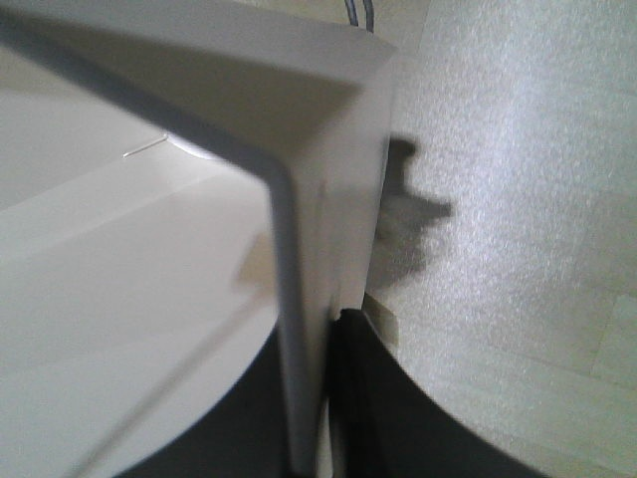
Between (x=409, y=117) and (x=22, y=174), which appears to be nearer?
(x=22, y=174)

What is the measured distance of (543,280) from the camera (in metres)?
0.697

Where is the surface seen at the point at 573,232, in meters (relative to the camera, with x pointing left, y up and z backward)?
(-0.346, -0.013, -0.679)

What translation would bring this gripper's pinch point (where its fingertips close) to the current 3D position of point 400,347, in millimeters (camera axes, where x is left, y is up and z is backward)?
(-124, -162, -644)

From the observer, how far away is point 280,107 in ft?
0.259

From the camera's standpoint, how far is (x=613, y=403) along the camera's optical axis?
69.3 cm

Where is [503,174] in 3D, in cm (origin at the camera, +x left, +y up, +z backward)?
(-25.7, 6.8, -69.6)

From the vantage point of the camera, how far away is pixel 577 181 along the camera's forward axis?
671 millimetres

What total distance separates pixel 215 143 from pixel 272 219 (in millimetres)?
12

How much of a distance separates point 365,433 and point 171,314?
236 millimetres

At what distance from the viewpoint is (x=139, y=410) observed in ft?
0.740

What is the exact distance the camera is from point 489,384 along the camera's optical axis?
0.735m

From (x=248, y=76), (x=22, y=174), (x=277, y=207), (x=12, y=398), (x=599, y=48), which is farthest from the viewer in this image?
(x=599, y=48)

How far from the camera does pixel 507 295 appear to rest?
71.3 centimetres

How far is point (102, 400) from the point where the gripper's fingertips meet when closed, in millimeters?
157

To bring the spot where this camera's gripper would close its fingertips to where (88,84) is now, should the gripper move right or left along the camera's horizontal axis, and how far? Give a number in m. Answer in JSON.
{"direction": "left", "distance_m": 0.030}

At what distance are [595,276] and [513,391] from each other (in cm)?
20.4

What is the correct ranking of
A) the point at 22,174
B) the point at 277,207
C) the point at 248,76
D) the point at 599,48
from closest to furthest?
the point at 277,207 < the point at 248,76 < the point at 22,174 < the point at 599,48

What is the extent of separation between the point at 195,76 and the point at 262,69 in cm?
2.3

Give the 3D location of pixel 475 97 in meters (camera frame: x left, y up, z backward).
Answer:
(-0.217, 0.176, -0.693)

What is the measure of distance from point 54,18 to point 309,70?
5.4cm

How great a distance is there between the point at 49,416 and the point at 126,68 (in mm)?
205

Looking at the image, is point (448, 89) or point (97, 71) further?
point (448, 89)

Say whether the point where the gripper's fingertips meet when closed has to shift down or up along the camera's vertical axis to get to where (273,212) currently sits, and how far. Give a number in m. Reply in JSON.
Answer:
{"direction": "up", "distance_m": 0.031}

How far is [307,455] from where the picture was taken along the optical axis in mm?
95

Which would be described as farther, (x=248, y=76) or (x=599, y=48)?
(x=599, y=48)

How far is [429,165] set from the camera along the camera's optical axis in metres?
0.720
